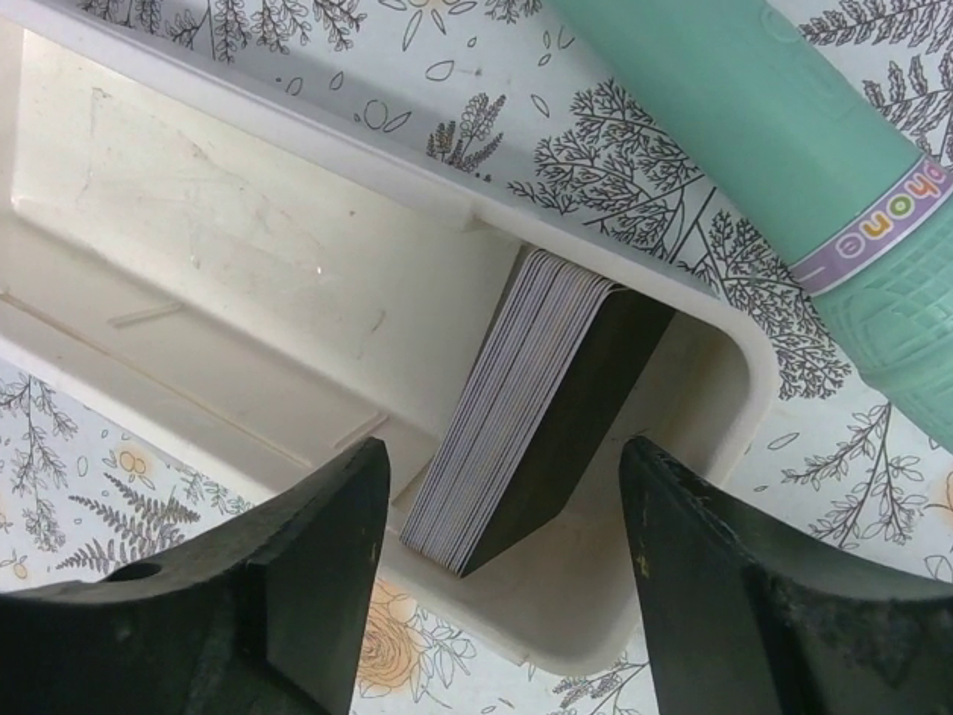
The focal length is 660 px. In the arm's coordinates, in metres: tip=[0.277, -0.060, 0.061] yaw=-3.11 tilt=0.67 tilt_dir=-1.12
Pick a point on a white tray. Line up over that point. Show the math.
White tray: pixel (248, 299)
Spot straight below the gripper: (503, 452)
Gap right in the picture ≈ -0.102 m
Gap up in the picture ≈ 0.024 m
Picture right, in the arm's axes = (cos(yaw), sin(yaw)) = (cos(-3.11), sin(-3.11)) = (-1.000, -0.032)
Picture up, in the arm's axes = (-sin(yaw), cos(yaw)) = (0.032, -1.000)
Move = gap right × picture right + gap up × picture up = -0.102 × (-1.000, -0.032) + 0.024 × (0.032, -1.000) = (0.103, -0.021) m
Target = tip + move = (0.277, -0.060) + (0.103, -0.021) = (0.380, -0.081) m
Length of the move = √(0.103² + (-0.021)²) = 0.105 m
Lined up already (within 0.02 m)? 0.105 ≥ 0.02, so no
